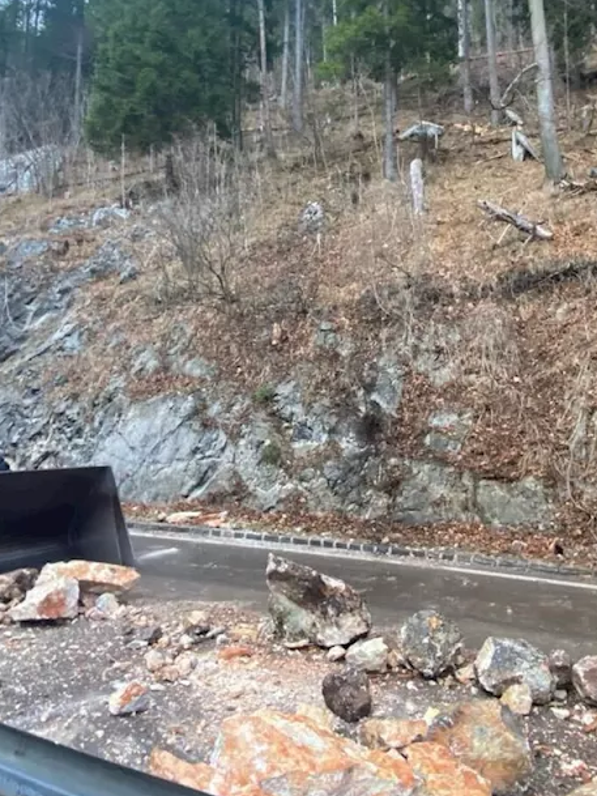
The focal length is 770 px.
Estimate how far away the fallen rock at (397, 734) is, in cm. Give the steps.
Endpoints: (358, 733), (426, 734)
Physical span ≈ 30.8 cm
Span in the image = sqrt((426 - 358)^2 + (734 - 733)^2) = 68 px
Depth = focal length * physical span / span in the image = 770 * 30.8 / 68 = 348.8 cm
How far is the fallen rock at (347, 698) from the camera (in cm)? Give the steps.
Endpoints: (347, 667), (347, 723)
Physical span ≈ 27.6 cm
Span in the image = 723 - 667 = 56 px
Depth = focal length * physical span / span in the image = 770 * 27.6 / 56 = 379.5 cm
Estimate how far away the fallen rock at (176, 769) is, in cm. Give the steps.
Endpoints: (148, 758), (211, 780)
Physical span ≈ 26.2 cm
Span in the image = sqrt((211 - 148)^2 + (780 - 758)^2) = 67 px
Depth = focal length * physical span / span in the image = 770 * 26.2 / 67 = 301.1 cm
